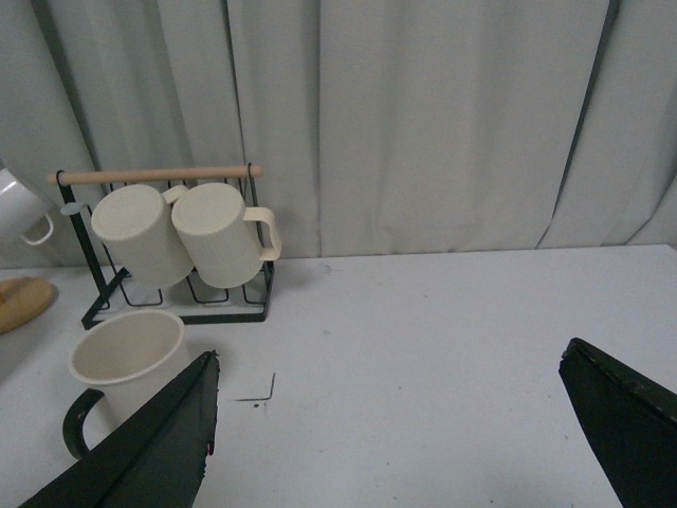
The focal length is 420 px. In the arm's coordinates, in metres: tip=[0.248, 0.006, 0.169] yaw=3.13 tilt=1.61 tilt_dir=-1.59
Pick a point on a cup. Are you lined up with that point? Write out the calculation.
Cup: pixel (213, 219)
Where the gripper would land if lowered straight down: below the image
Offset right in the image ≈ -0.138 m
Offset up in the image ≈ 0.313 m
Image right, in the arm's axes = (cos(yaw), sin(yaw)) = (cos(3.13), sin(3.13)) = (-1.000, 0.012)
Image up, in the arm's axes = (-sin(yaw), cos(yaw)) = (-0.012, -1.000)
Move = offset right × image right + offset up × image up = -0.138 × (-1.000, 0.012) + 0.313 × (-0.012, -1.000) = (0.134, -0.315) m
New position = tip + move = (0.248, 0.006) + (0.134, -0.315) = (0.382, -0.309) m
Length of the move = √(0.134² + (-0.315)²) = 0.342 m
Lined up (within 0.02 m)? 0.342 ≥ 0.02, so no
